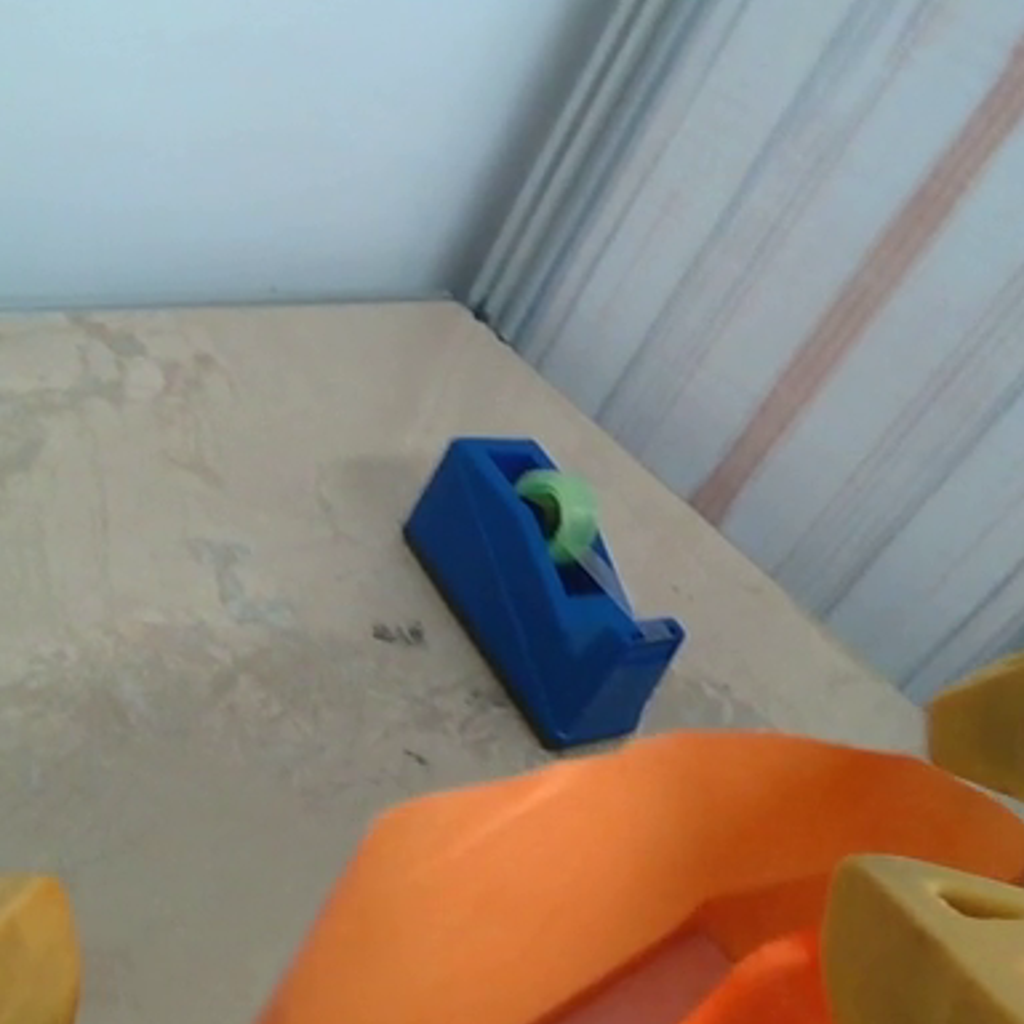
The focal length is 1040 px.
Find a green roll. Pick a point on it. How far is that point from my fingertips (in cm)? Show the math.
Where the fingertips would meet: at (441, 908), depth ≈ 9.4 cm
Green roll: at (564, 502), depth ≈ 50.3 cm
Ahead = object depth - fingertip depth = 50.3 - 9.4 = 40.9 cm
Right of the fingertips ≈ 6.3 cm
Down from the fingertips ≈ -4.7 cm
Total distance = sqrt(ahead^2 + right^2 + down^2) = sqrt(40.9^2 + 6.3^2 + (-4.7)^2) = 41.6 cm
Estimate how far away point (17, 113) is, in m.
0.560
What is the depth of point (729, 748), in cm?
16.7
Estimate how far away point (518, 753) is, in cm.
46.9
